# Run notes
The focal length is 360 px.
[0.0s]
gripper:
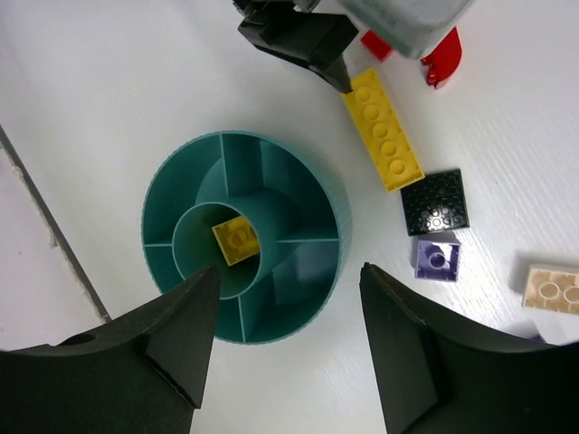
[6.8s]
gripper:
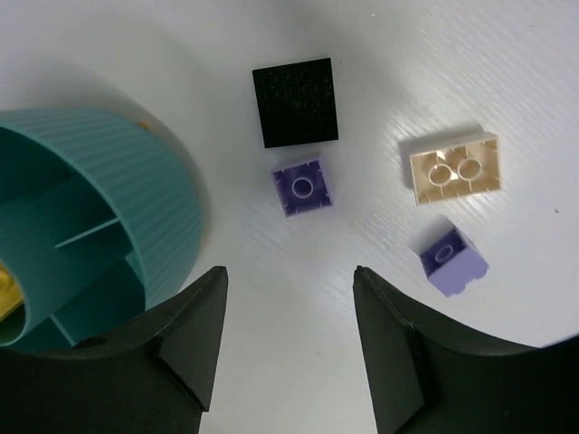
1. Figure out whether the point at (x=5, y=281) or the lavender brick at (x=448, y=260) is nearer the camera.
point at (x=5, y=281)
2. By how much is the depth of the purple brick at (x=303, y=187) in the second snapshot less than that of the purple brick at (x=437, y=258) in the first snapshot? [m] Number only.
0.060
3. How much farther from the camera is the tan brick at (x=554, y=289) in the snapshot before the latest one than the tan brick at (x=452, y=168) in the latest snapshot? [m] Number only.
0.057
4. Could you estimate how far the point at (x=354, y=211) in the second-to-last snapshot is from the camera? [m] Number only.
0.310
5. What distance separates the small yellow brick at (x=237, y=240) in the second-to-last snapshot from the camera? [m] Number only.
0.268
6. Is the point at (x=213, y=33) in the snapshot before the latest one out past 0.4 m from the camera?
nope
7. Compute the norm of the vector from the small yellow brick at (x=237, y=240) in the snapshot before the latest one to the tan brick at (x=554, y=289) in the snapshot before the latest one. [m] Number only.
0.237
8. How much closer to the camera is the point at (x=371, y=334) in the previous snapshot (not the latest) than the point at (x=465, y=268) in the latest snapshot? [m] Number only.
0.082
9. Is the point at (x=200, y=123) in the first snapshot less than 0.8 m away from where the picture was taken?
yep
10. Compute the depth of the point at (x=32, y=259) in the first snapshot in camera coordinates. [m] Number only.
0.416
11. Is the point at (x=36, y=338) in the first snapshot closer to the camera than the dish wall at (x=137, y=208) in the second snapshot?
nope
